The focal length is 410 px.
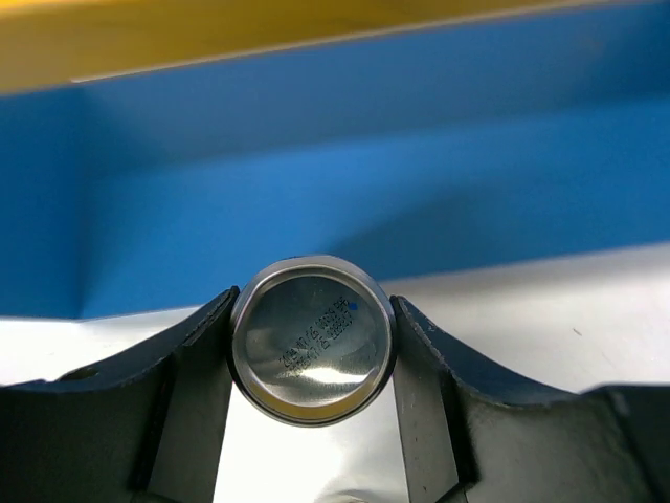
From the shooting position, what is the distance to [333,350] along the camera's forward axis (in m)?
0.125

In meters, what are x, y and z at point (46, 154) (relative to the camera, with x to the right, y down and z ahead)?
(-0.209, -0.073, 0.296)

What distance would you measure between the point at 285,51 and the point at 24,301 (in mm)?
265

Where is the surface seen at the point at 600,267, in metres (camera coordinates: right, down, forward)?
(0.195, 0.010, 0.297)

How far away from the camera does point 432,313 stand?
299 mm

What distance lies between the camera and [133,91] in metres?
0.340

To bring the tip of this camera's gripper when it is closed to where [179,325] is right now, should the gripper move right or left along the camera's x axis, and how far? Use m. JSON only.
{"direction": "left", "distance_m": 0.035}

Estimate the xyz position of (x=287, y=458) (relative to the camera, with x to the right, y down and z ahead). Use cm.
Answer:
(-3.3, 14.4, 28.8)

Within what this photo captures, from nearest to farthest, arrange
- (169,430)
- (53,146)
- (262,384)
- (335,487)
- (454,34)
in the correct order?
(169,430)
(262,384)
(335,487)
(53,146)
(454,34)

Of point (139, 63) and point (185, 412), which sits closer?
point (185, 412)

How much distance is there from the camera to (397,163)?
1.030ft

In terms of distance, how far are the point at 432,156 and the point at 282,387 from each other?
24.0cm

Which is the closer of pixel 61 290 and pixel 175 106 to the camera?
pixel 61 290

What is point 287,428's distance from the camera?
29.2 cm

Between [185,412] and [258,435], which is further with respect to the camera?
[258,435]

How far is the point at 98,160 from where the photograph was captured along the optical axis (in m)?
0.330

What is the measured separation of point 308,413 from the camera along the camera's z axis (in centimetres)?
12.3

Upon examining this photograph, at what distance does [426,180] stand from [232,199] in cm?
14.9

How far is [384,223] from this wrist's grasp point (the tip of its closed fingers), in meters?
0.168

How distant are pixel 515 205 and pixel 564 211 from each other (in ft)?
0.117

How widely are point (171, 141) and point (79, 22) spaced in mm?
145

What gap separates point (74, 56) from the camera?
350 millimetres

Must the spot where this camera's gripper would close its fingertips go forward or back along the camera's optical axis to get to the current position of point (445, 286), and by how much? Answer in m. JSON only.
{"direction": "forward", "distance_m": 0.153}

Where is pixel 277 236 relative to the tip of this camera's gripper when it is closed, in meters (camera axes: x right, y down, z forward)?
(-0.036, -0.031, 0.160)

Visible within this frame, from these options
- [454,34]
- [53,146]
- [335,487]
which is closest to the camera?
[335,487]

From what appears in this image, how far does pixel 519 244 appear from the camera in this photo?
0.297 meters

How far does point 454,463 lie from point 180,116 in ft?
1.099
